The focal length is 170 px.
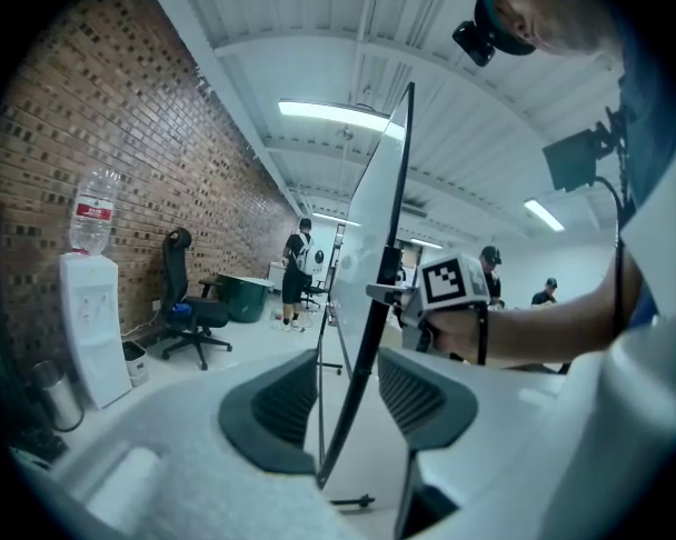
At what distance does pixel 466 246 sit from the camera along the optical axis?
3.96m

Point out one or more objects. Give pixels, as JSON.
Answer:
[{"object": "whiteboard", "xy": [373, 241]}]

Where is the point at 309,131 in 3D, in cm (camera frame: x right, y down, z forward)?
(-39.1, -189.7, 189.3)

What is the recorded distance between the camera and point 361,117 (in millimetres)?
1136

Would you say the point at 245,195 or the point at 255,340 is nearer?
the point at 255,340

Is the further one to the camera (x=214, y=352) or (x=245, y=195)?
(x=245, y=195)

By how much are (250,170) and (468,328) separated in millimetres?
2683

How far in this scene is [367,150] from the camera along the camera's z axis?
6.866 ft

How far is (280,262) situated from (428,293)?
4.34m

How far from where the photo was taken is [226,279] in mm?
1818

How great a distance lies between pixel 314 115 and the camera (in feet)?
3.94

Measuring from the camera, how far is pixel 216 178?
1.41 metres

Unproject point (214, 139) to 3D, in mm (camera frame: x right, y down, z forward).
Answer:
(-1202, -1259, 1150)

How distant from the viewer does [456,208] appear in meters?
2.90

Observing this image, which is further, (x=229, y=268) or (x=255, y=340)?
(x=229, y=268)

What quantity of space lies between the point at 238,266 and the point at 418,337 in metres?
2.72

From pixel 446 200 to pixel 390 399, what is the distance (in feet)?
12.03

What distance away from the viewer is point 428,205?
124.75 inches
